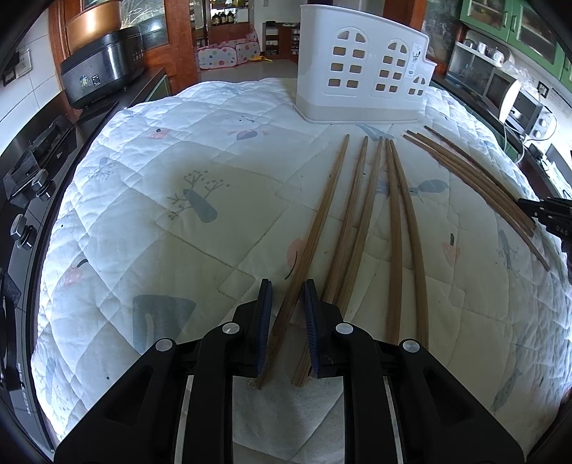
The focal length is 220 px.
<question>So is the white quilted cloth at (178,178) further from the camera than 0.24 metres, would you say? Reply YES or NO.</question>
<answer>NO</answer>
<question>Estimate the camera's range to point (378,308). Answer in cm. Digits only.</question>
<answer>12.1</answer>
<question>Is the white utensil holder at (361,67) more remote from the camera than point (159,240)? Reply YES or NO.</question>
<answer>YES</answer>
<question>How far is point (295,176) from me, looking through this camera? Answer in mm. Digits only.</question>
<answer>181</answer>
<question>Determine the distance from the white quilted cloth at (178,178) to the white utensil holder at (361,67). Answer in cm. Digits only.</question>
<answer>22.0</answer>
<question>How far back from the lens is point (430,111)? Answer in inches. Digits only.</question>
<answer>12.3</answer>
